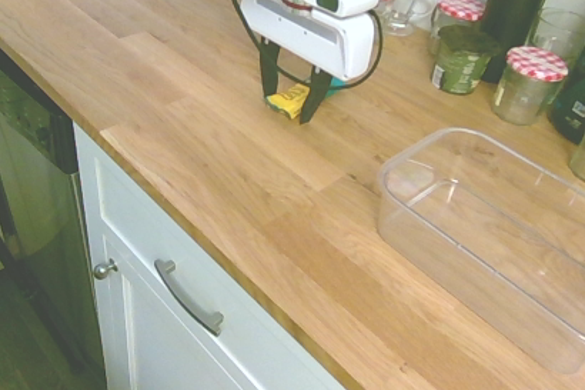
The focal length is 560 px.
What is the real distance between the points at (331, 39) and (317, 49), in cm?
2.5
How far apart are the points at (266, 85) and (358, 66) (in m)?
0.166
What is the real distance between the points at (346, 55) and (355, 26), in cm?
3.4
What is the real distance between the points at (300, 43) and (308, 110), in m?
0.091
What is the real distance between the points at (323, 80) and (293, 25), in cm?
7.8
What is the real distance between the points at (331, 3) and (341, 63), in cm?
7.3
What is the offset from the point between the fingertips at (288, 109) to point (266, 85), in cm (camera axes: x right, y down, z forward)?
-3.2, -3.4, 0.3
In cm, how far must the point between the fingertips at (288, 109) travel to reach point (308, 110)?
5.1
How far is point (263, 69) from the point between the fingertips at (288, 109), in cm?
6.6
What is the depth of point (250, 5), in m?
0.743
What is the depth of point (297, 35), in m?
0.696
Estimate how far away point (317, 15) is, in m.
0.647
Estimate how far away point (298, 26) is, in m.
0.690
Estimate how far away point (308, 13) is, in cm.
66.9
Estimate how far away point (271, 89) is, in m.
0.795
